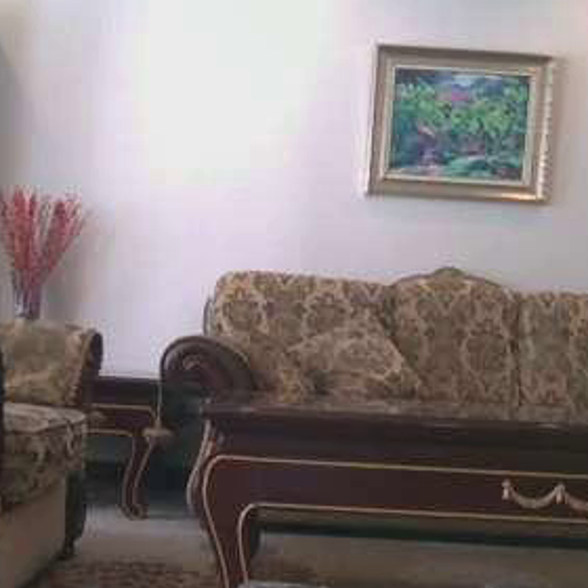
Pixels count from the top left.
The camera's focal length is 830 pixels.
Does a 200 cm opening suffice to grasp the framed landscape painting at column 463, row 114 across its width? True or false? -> True.
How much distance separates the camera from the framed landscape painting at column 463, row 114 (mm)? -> About 3619 mm.
